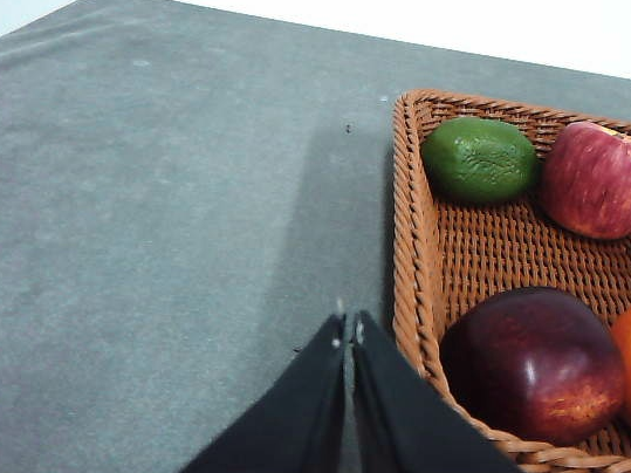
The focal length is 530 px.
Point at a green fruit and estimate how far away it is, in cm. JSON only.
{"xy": [478, 160], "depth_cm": 34.0}
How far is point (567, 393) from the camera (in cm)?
18.7
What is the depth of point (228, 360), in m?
0.250
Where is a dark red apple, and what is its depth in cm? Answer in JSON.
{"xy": [533, 364], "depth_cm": 19.1}
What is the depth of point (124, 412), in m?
0.220
